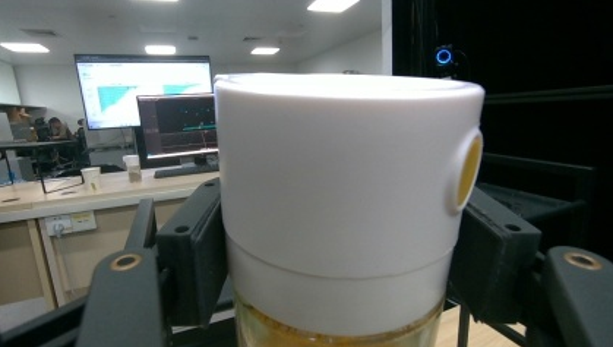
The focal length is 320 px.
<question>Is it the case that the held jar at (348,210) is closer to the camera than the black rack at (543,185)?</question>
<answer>Yep</answer>
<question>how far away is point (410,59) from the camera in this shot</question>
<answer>The estimated depth of point (410,59) from the camera is 1.24 meters.</answer>
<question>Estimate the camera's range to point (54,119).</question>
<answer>From the viewpoint of this photo, point (54,119) is 4.72 meters away.</answer>
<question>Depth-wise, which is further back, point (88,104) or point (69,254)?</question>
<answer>Of the pair point (88,104) and point (69,254), the one farther out is point (88,104).</answer>
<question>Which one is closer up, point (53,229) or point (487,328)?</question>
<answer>Out of point (53,229) and point (487,328), closest to the camera is point (487,328).</answer>
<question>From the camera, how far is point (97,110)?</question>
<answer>The photo places point (97,110) at a depth of 3.46 meters.</answer>
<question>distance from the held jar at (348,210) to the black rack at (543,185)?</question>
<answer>The 3D distance between the held jar at (348,210) and the black rack at (543,185) comes to 1.28 meters.</answer>
